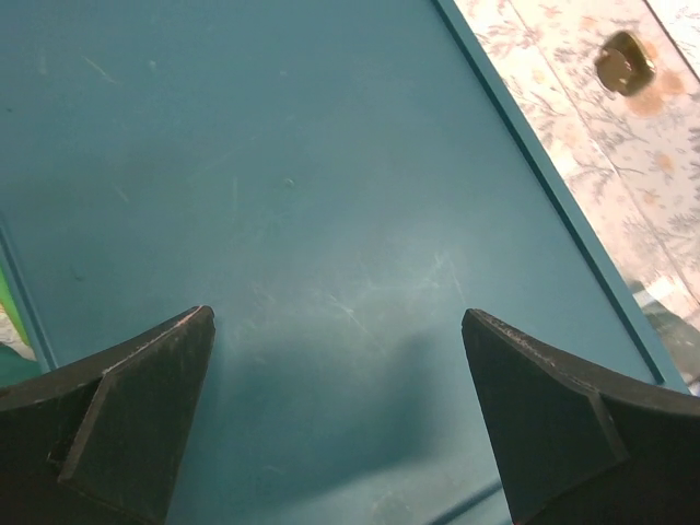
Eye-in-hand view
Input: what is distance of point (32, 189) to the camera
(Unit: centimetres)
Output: 17.3 cm
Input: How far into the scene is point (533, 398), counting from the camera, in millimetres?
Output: 97 mm
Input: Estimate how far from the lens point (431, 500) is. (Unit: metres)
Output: 0.166 m
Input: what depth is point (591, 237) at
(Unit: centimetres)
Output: 19.5 cm
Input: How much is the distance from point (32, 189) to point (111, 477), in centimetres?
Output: 14.0 cm
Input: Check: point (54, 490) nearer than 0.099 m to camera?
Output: yes
